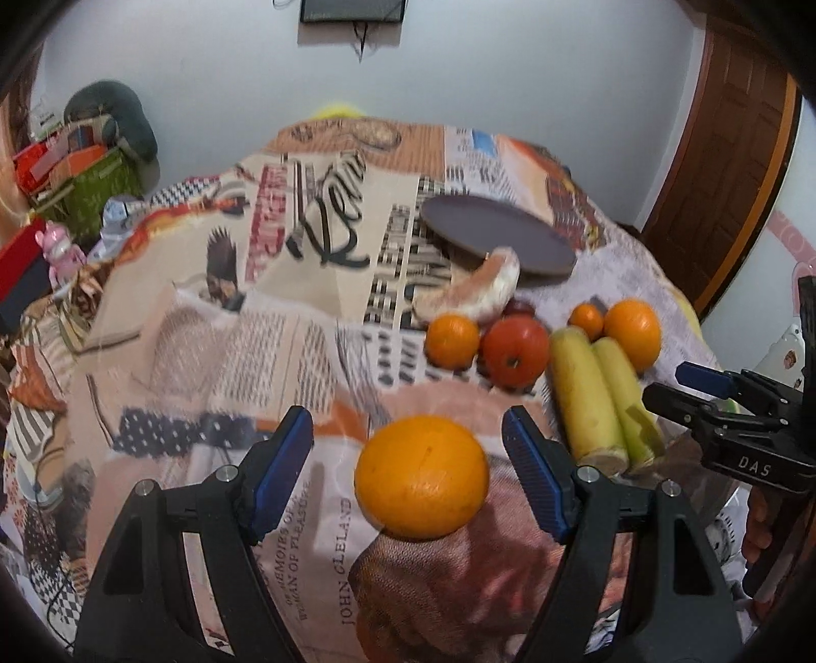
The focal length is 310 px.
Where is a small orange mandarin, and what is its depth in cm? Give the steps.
Position in the image: (453, 340)
Edges: (445, 369), (458, 314)
Size in pixels = √((458 - 445)² + (369 - 314)²) = 57 px
Physical size ≈ 3.8 cm
Distance from the camera = focal length × physical size / size in pixels = 310 × 3.8 / 57 = 20.7 cm
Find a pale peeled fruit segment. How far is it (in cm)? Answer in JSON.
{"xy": [472, 291], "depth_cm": 24.4}
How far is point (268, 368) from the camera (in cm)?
19.0
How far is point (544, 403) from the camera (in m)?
0.204
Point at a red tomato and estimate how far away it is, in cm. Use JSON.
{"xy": [516, 351], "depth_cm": 19.2}
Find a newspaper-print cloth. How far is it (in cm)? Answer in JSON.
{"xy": [286, 352], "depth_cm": 19.7}
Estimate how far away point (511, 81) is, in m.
1.060
